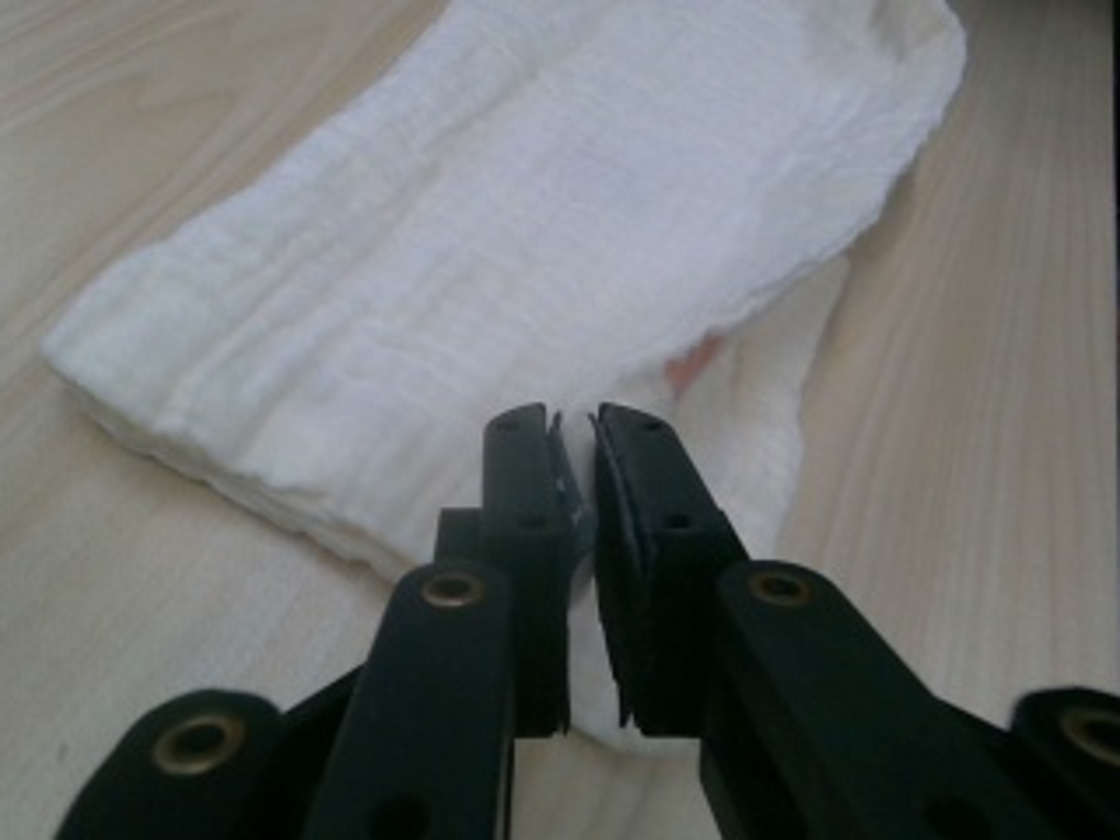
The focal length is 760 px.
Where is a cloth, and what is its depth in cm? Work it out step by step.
Location: (617, 162)
Edge pixels: (89, 288), (838, 288)
Size in pixels = 838 − 89 = 749 px
Actual size ≈ 17.6 cm
Distance from the camera = focal length × actual size ÷ size in pixels = 760 × 17.6 ÷ 749 = 17.9 cm
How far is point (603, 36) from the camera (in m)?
0.228
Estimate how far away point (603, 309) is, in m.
0.165
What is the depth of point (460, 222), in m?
0.174
